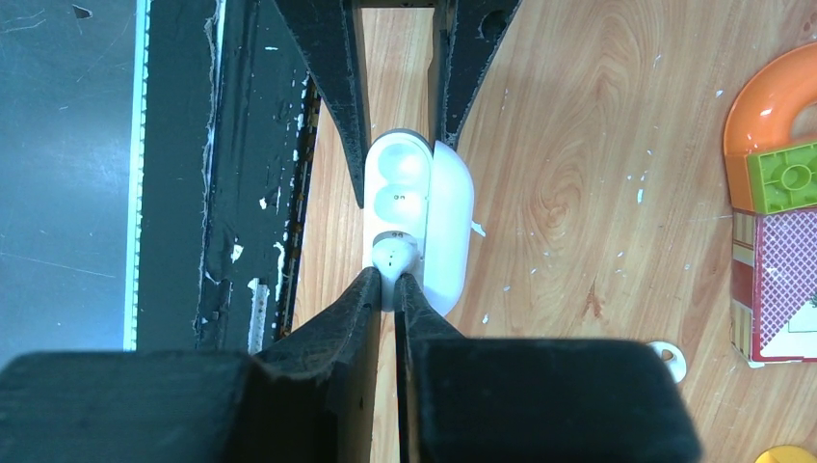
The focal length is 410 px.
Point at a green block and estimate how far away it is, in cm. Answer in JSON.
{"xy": [784, 168], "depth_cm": 20.9}
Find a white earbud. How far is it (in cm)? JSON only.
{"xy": [395, 253], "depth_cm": 14.3}
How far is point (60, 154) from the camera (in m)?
0.313
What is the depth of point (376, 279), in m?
0.135
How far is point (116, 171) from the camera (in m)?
0.307
